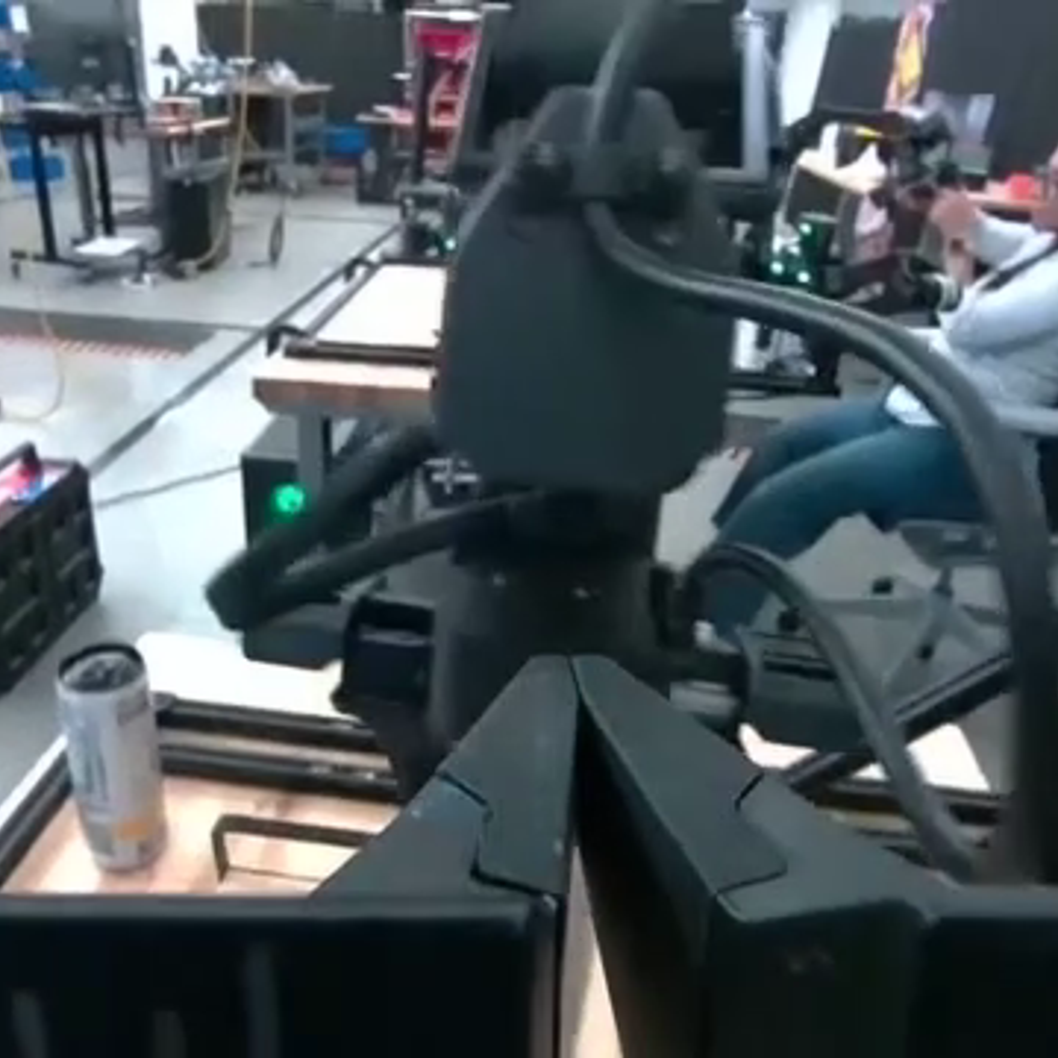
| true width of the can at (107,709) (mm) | 54 |
